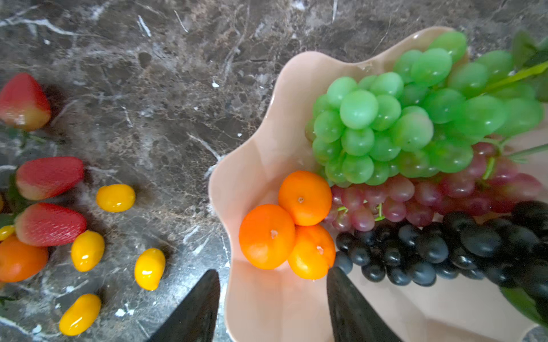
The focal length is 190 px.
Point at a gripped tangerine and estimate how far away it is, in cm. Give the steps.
Position in the image: (267, 228)
Opposite edges: (239, 236), (294, 236)
Size in pixels = 294 - 239 = 55 px
Real size: about 4.1 cm
Distance from the camera = focal length * real size / size in pixels = 190 * 4.1 / 55 = 14.2 cm
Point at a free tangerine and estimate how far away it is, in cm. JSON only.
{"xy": [311, 259], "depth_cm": 15.0}
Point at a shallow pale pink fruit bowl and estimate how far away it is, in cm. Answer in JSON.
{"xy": [276, 308], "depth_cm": 15.2}
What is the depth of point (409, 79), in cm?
12.3
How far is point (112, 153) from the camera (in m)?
0.213
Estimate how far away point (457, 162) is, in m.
0.107
